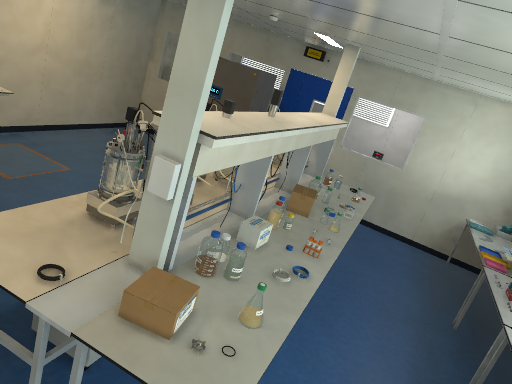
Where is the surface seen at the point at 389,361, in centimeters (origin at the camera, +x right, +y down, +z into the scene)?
(120.1, 152.5, 359.5)

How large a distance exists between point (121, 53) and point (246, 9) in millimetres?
3514

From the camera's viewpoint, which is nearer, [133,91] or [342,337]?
[342,337]

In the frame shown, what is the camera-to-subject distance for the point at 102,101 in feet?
24.56

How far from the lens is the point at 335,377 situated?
318.5cm

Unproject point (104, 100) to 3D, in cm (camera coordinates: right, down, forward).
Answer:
(-285.2, -172.2, 752.1)

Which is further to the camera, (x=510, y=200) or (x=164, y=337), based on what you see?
(x=510, y=200)

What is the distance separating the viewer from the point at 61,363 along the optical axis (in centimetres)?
253.6

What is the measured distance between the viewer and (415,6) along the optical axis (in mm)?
2134

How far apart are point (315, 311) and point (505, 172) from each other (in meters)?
4.09

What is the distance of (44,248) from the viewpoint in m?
2.08

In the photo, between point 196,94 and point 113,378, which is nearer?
point 196,94

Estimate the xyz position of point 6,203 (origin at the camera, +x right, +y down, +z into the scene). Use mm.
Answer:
(-2574, 119, 4123)

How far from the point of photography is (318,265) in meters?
2.88

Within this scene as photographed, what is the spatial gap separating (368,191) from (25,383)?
18.889ft

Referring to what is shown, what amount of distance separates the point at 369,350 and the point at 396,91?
434.2 cm

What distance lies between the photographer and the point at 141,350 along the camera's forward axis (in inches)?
64.29

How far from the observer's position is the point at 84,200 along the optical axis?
106.83 inches

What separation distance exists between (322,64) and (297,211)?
12.992 feet

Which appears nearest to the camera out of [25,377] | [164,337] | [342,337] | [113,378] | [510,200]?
[164,337]

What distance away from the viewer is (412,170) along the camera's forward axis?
6.58 m

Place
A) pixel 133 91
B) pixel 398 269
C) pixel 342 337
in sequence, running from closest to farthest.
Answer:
pixel 342 337
pixel 398 269
pixel 133 91

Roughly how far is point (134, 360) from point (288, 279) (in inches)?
45.68
